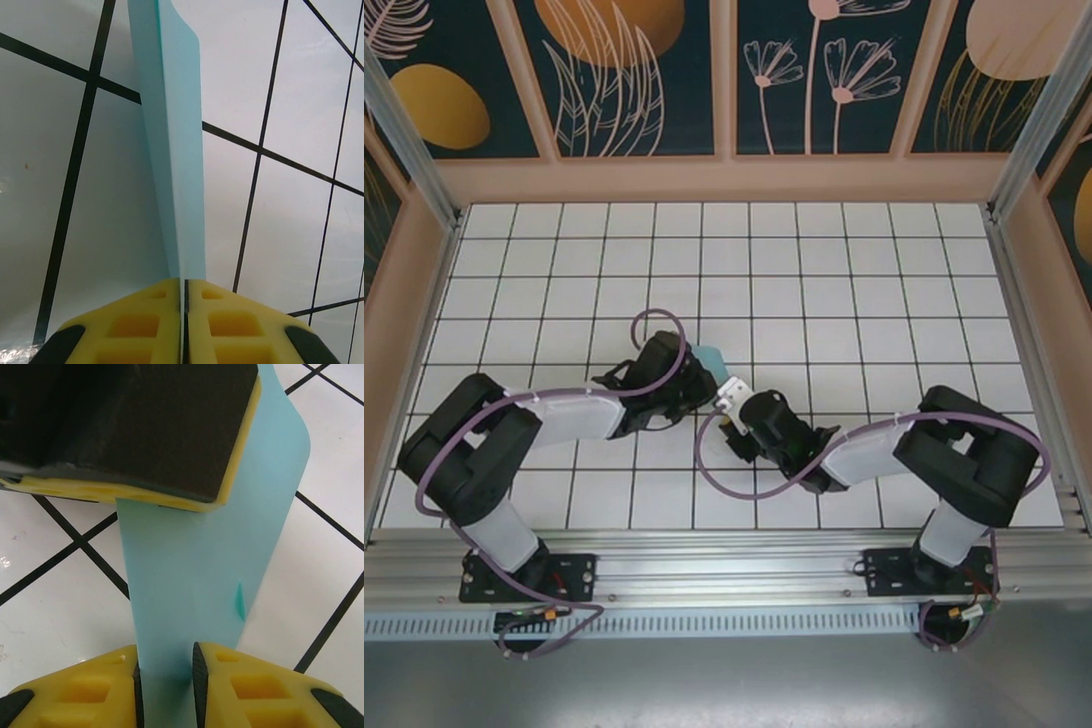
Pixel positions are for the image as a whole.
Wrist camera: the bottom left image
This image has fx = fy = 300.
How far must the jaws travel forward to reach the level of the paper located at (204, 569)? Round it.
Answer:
0.04 meters.
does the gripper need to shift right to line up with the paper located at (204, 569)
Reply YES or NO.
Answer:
YES.
